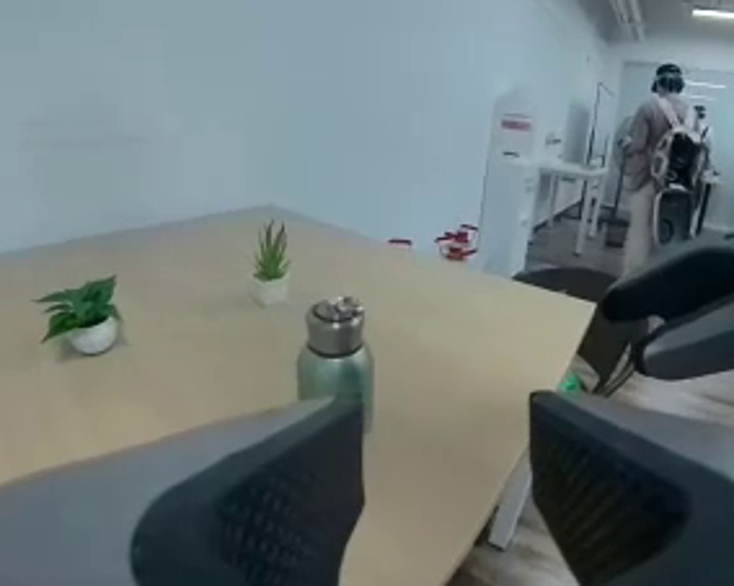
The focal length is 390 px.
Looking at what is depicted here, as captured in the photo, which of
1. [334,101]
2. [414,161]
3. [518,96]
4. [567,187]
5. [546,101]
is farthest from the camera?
[567,187]

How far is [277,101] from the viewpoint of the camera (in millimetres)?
1222

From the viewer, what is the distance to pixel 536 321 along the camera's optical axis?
2.117 feet

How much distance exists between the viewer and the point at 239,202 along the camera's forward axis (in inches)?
49.51

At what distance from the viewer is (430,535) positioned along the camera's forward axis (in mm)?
318

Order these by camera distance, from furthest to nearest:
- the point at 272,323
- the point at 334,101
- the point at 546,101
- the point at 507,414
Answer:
the point at 546,101 > the point at 334,101 > the point at 272,323 > the point at 507,414

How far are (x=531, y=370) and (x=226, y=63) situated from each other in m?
1.150

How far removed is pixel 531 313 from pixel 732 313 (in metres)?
0.538

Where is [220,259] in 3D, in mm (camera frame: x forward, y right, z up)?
(857, -319, 65)

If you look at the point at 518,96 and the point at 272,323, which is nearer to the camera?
the point at 272,323

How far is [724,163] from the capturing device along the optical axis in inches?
153.03

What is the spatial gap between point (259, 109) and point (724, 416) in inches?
90.47

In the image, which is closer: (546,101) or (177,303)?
(177,303)

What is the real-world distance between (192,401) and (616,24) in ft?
21.761

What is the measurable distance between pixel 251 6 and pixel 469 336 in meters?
1.156

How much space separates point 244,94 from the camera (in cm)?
112.3

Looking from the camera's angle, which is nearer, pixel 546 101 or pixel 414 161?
pixel 414 161

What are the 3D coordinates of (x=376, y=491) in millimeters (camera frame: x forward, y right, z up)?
(362, 4, -185)

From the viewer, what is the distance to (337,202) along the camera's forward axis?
1600mm

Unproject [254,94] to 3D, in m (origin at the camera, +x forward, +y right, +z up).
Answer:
(1.150, -0.384, 0.616)

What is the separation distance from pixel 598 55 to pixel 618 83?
22.11 inches

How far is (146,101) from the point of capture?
92.4cm

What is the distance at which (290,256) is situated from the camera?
888 millimetres
